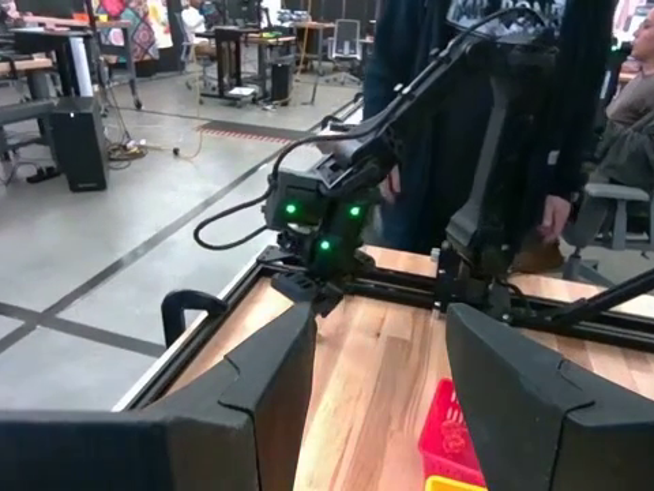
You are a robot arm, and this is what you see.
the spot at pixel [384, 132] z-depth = 0.533 m
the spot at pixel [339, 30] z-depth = 5.209 m
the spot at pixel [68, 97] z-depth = 3.602 m
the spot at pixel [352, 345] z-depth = 0.647 m
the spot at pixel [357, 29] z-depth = 5.200 m
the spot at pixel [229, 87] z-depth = 6.104 m
